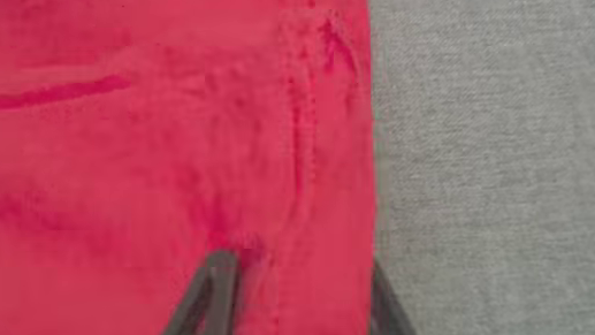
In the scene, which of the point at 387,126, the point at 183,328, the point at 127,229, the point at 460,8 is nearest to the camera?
the point at 183,328

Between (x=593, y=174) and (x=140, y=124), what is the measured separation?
10.6 centimetres

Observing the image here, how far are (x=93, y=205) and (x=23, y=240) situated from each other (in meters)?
0.017

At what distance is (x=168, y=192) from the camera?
12.4cm

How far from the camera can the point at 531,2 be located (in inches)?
6.48

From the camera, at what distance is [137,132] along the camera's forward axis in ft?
0.437

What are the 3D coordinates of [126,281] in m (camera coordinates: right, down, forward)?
(-0.036, 0.024, 0.116)

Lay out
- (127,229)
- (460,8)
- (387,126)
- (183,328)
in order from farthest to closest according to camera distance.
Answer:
(460,8)
(387,126)
(127,229)
(183,328)

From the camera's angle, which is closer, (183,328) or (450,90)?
(183,328)

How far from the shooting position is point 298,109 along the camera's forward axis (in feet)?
0.415

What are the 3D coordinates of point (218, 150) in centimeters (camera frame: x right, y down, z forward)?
(-1.8, -0.4, 12.7)

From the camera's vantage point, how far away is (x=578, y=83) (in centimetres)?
14.8

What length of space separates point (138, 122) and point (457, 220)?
0.253ft

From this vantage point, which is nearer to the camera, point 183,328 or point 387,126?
point 183,328

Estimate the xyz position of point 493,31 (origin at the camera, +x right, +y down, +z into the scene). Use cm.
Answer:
(5.3, -3.7, 15.9)

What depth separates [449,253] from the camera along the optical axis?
124 millimetres

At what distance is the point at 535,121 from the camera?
0.468 feet

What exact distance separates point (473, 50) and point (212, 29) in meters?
0.069

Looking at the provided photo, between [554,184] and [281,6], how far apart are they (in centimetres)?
8.4

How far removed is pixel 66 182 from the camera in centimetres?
12.7

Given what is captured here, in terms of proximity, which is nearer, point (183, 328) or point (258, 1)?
point (183, 328)

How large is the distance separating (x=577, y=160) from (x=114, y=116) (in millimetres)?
110

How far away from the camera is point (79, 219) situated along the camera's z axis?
0.123 meters
